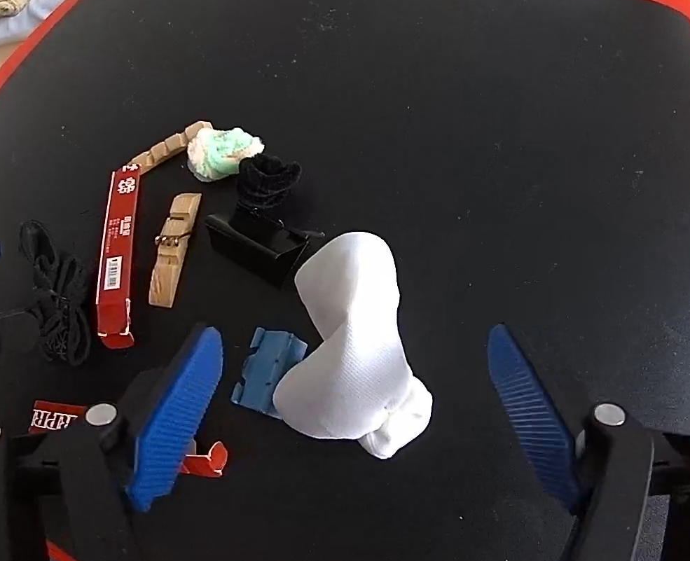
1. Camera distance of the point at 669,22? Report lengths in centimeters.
Around 22.8 cm.
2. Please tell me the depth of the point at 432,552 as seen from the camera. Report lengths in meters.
Looks like 0.131 m.
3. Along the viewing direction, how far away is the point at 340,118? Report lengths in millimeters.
Roughly 215 mm.
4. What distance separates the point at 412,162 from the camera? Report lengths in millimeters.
The point at 412,162 sits about 198 mm away.
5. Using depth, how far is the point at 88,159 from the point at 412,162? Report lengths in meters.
About 0.198 m apart.
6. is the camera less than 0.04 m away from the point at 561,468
no
